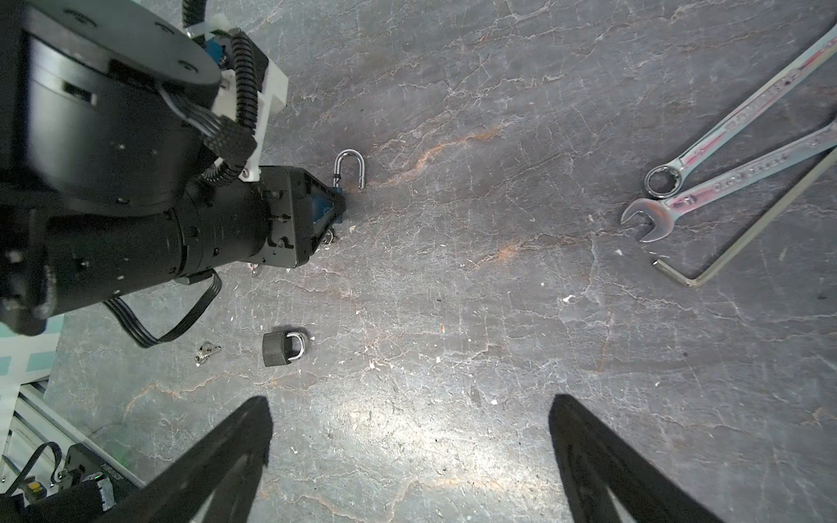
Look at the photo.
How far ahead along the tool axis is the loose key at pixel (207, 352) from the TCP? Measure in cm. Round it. About 20 cm.
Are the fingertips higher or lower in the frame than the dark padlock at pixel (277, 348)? Lower.
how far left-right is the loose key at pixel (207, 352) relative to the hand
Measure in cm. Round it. 24 cm left.
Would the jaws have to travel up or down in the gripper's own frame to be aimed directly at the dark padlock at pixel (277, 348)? Down.
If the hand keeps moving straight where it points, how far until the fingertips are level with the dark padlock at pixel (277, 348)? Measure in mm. About 165 mm.
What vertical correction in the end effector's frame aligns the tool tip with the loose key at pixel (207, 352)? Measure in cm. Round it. 17 cm down.
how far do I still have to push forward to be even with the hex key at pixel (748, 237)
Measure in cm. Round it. About 11 cm.
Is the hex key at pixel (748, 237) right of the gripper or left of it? Right.
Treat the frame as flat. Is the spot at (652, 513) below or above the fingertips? Below.
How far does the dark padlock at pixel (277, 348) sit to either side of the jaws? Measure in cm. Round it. 13 cm left.
